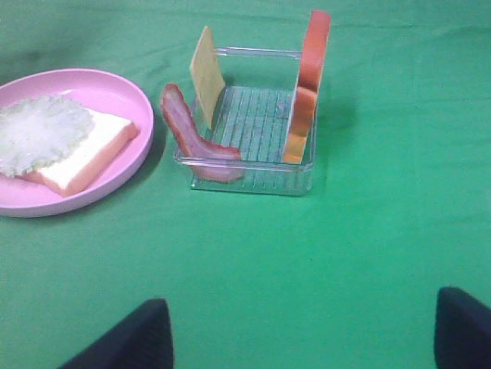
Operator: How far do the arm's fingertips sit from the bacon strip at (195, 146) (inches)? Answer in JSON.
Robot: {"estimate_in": 14.2}
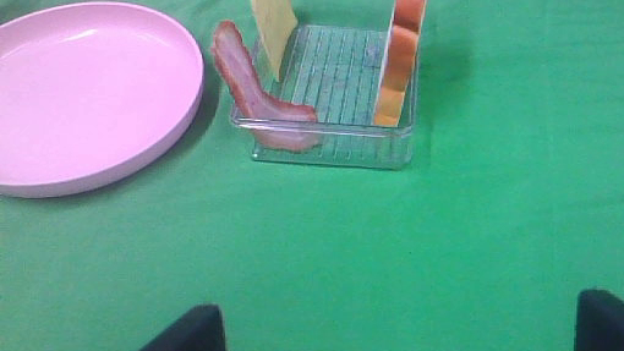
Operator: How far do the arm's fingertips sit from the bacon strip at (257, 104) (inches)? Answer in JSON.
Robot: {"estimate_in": 14.2}
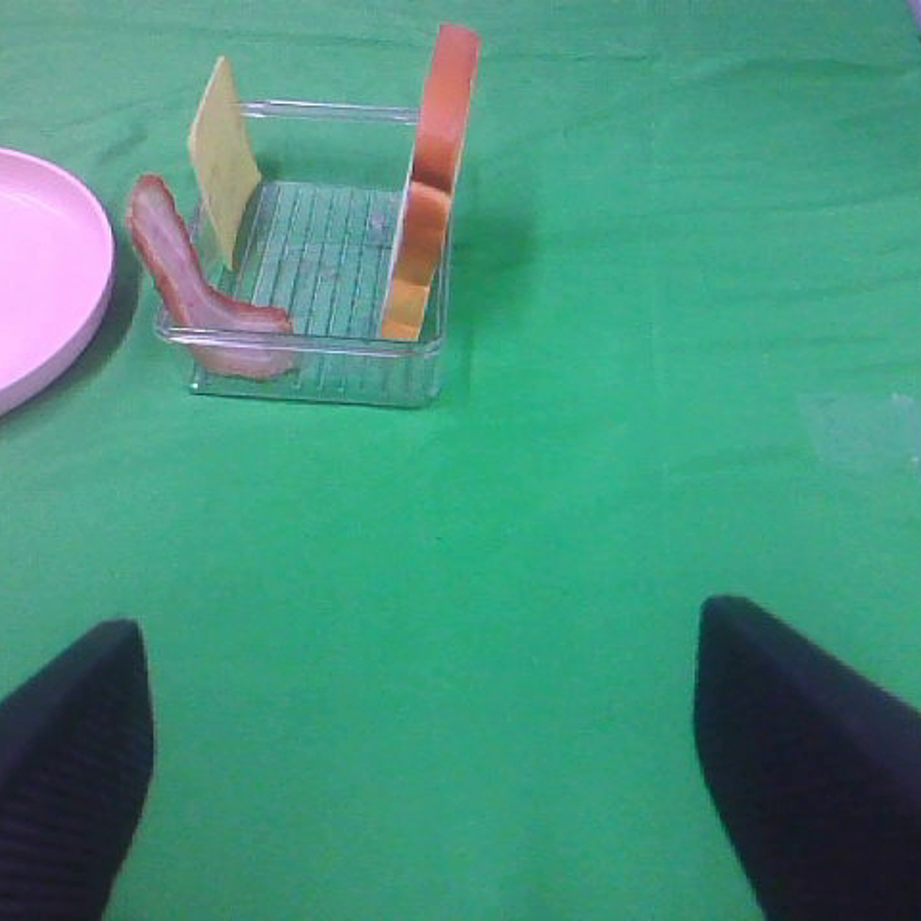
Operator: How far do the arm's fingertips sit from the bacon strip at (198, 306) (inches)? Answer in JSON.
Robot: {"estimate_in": 14.2}
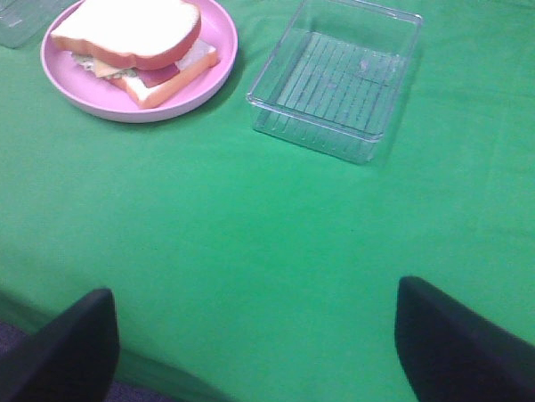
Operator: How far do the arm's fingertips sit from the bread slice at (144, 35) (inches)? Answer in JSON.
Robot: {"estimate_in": 15.6}
